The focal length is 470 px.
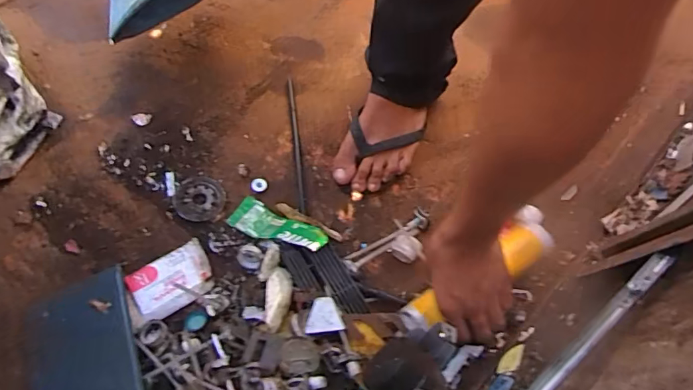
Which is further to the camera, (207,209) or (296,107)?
(296,107)

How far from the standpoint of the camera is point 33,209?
594 mm

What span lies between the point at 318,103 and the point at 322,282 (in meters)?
0.284

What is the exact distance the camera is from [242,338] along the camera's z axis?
1.670 ft

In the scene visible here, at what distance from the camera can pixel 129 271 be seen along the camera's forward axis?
569 millimetres

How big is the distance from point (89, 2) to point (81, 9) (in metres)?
0.019

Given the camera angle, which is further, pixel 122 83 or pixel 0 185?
pixel 122 83

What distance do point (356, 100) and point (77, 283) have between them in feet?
1.461

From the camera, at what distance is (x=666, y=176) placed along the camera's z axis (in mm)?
650

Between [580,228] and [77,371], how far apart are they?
641mm

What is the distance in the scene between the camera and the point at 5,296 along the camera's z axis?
0.541 metres

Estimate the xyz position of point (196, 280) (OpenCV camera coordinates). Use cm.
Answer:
(-18.1, 10.3, 57.2)

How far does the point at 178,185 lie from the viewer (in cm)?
63.8

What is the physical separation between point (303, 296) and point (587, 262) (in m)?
0.349

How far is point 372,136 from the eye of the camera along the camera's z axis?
2.126 feet

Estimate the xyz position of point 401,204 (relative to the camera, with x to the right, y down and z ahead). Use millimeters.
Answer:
(77, 13, 660)

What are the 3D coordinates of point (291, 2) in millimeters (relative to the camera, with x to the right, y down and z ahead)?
(-94, -326, 803)

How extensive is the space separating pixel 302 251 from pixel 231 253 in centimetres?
9.5

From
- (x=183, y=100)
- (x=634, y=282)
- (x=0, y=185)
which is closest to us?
(x=634, y=282)

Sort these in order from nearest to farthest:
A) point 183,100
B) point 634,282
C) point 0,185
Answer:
1. point 634,282
2. point 0,185
3. point 183,100

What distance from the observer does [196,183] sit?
2.109 ft

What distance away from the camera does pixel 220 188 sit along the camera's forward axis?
644 millimetres

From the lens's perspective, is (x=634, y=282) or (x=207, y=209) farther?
(x=207, y=209)
